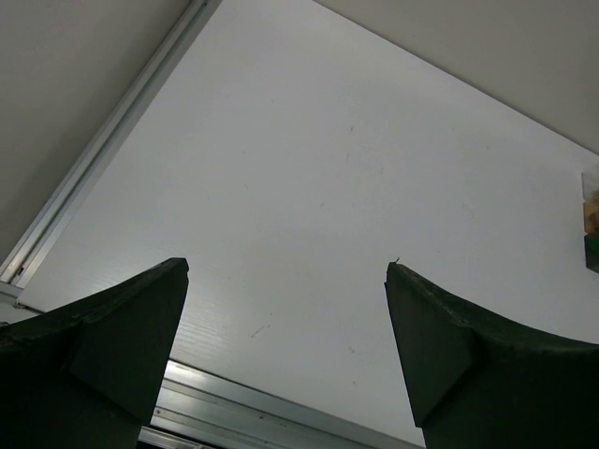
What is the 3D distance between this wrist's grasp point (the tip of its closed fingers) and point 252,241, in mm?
355

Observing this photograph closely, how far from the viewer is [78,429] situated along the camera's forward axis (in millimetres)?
79

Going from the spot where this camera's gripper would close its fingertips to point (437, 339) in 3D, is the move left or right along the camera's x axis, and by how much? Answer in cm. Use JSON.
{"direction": "right", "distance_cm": 4.2}

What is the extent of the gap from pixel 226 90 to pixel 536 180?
62.3cm

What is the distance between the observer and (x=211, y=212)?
498 millimetres

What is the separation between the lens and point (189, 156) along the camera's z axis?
1.702ft

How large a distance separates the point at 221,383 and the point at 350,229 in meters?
0.276

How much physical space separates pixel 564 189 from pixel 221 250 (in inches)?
27.89

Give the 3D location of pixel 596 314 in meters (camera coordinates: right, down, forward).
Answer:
(0.526, 0.154, 0.644)

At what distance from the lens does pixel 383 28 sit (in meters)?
0.742

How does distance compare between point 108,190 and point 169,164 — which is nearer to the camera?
point 108,190

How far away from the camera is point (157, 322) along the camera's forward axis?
0.395 feet

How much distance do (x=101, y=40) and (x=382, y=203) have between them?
18.13 inches

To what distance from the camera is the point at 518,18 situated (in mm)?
648

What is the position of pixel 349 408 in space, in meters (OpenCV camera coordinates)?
(0.063, 0.227, 0.460)

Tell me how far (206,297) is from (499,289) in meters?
0.466

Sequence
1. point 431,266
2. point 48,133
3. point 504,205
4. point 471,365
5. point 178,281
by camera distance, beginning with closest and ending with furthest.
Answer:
point 471,365
point 178,281
point 48,133
point 431,266
point 504,205

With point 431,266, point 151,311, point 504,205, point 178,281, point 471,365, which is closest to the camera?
point 471,365

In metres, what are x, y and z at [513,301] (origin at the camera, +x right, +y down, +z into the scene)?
(0.351, 0.121, 0.599)

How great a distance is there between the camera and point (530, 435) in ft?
0.202

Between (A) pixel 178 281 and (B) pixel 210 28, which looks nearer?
(A) pixel 178 281

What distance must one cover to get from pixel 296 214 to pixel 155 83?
29.6cm

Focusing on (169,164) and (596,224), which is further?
(596,224)

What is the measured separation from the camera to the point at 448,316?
0.290ft

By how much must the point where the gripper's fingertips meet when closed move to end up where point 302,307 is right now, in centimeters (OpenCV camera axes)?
(1.0, 8.9, 33.9)

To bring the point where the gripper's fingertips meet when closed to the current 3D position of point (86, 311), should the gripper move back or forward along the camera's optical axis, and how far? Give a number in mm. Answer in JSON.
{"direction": "back", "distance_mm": 60}

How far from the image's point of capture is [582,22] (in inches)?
24.60
